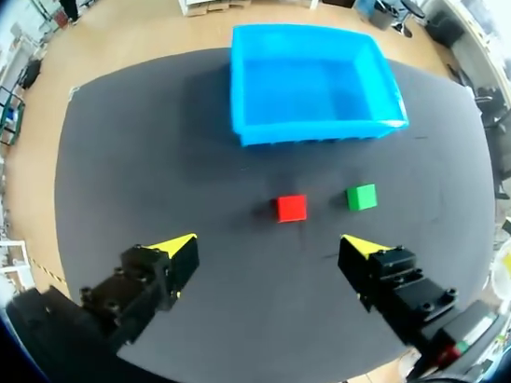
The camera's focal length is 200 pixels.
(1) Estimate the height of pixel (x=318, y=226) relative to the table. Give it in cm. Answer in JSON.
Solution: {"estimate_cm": 0.0}
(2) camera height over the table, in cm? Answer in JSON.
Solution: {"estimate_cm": 25.5}
